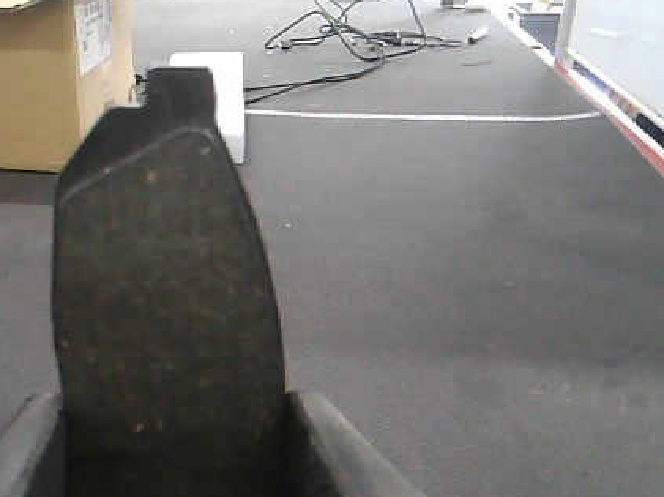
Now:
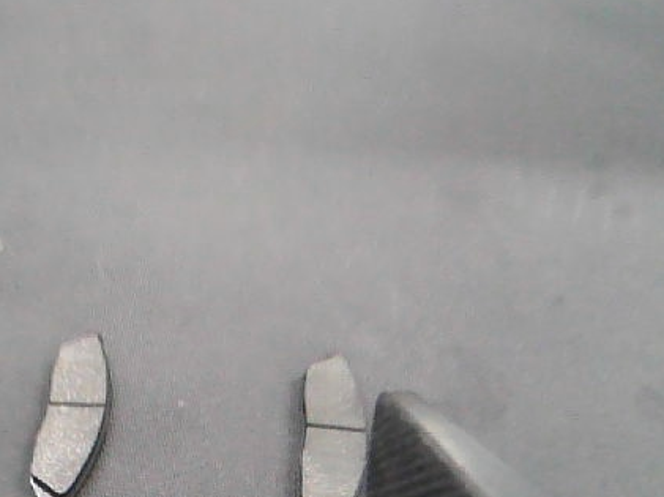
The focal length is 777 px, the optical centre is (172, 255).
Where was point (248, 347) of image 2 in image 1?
out of view
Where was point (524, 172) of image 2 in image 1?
[537, 369]
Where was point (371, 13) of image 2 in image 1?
[383, 251]
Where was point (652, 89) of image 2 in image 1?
[651, 307]
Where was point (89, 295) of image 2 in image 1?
hidden
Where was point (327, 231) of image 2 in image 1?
[350, 413]
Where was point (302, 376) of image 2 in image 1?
out of view
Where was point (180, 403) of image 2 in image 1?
out of view
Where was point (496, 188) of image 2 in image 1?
[511, 381]
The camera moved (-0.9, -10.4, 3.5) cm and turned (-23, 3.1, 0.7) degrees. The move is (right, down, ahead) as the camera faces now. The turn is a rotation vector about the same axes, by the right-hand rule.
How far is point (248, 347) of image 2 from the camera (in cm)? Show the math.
Match in image 1: out of view, so can't triangulate
Depth ≈ 48.8 cm
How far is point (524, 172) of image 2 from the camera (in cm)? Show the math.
Match in image 1: (537, 369)
Lens distortion: small
With the camera's turn undone = (537, 369) rotated by (23, -3.1, -0.7) degrees = (494, 48)
Shift in y = 48 - 172 = -124 px
Pixels from centre = 48 - 255 = -207 px
Depth = (focal length · move down - pixels from centre · move ahead) / shift = (777 · (-10.4) - (-207) · 3.5) / (-124) = (-8080.8 - (-724.5)) / (-124) = -7356.3 / (-124) = 59.3 cm
